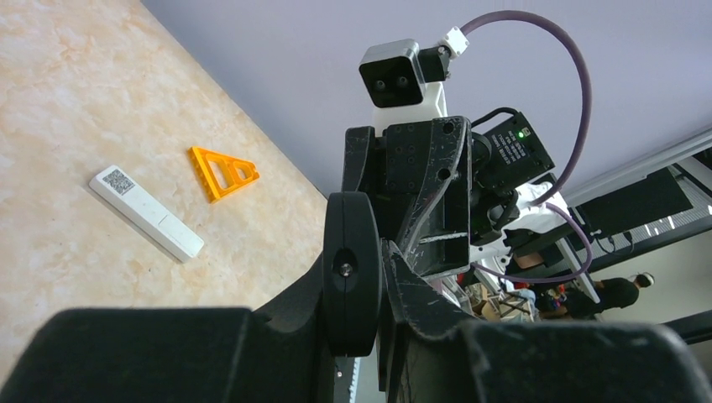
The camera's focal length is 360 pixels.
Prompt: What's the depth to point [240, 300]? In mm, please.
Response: Estimated at 530 millimetres.

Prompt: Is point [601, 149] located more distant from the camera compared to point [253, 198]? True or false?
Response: True.

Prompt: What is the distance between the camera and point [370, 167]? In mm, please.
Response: Estimated at 261 millimetres.

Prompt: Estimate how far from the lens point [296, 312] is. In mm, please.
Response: 80 millimetres, roughly.

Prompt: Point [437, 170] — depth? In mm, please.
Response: About 227 millimetres.

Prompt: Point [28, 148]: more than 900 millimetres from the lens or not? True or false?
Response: False.

